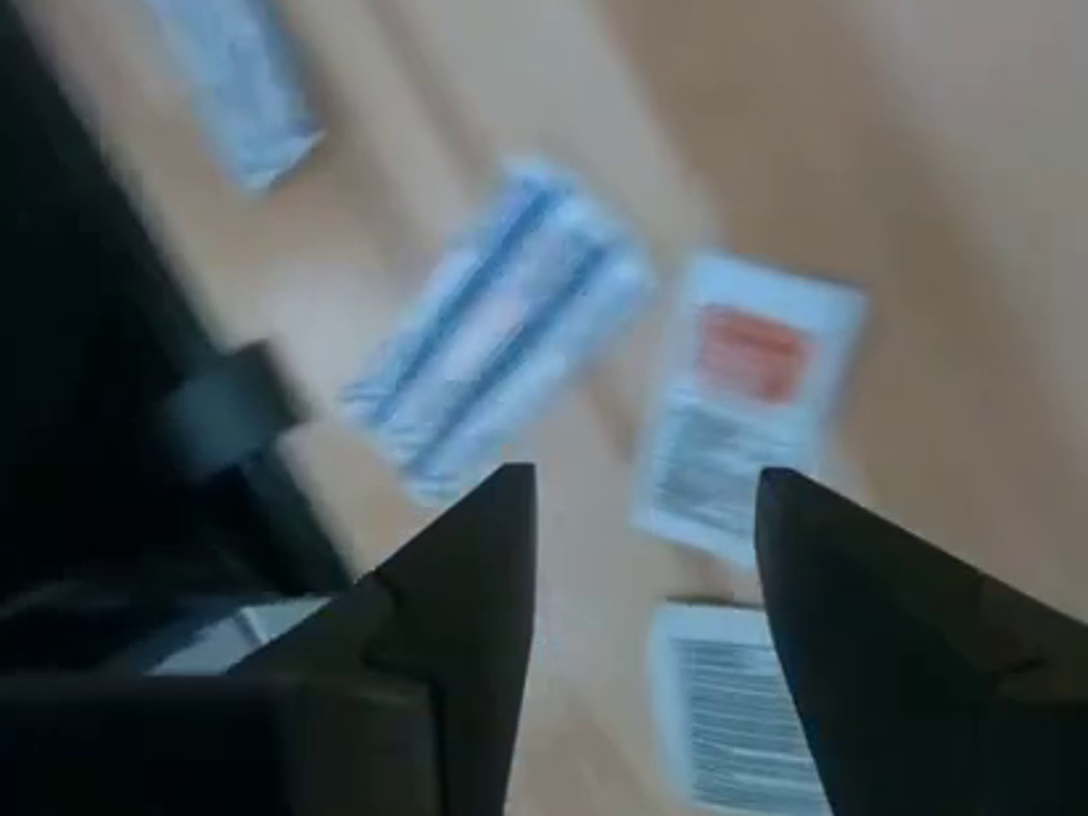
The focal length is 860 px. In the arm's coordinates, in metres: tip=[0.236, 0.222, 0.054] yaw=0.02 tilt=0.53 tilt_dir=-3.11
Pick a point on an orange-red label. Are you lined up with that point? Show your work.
Orange-red label: pixel (756, 349)
Going straight down, the gripper lands at: (785, 357)
Offset right in the picture ≈ -0.006 m
Offset up in the picture ≈ 0.000 m
Picture right, in the arm's axes = (cos(yaw), sin(yaw)) = (cos(0.02), sin(0.02)) = (1.000, 0.020)
Picture up, in the arm's axes = (-sin(yaw), cos(yaw)) = (-0.020, 1.000)
Move = offset right × picture right + offset up × picture up = -0.006 × (1.000, 0.020) + 0.000 × (-0.020, 1.000) = (-0.006, 0.000) m
Target = tip + move = (0.236, 0.222) + (-0.006, 0.000) = (0.230, 0.222) m
Distance to move = √((-0.006)² + 0.000²) = 0.006 m
Lined up (within 0.02 m)? 0.006 < 0.02, so yes
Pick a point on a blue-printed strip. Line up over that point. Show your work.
Blue-printed strip: pixel (592, 260)
Going straight down, the gripper lands at: (785, 357)
Offset right in the picture ≈ -0.040 m
Offset up in the picture ≈ 0.013 m
Picture right, in the arm's axes = (cos(yaw), sin(yaw)) = (cos(0.02), sin(0.02)) = (1.000, 0.020)
Picture up, in the arm's axes = (-sin(yaw), cos(yaw)) = (-0.020, 1.000)
Move = offset right × picture right + offset up × picture up = -0.040 × (1.000, 0.020) + 0.013 × (-0.020, 1.000) = (-0.040, 0.012) m
Target = tip + move = (0.236, 0.222) + (-0.040, 0.012) = (0.196, 0.234) m
Distance to move = √((-0.040)² + 0.012²) = 0.042 m
Lined up already (within 0.02 m)? 0.042 ≥ 0.02, so no
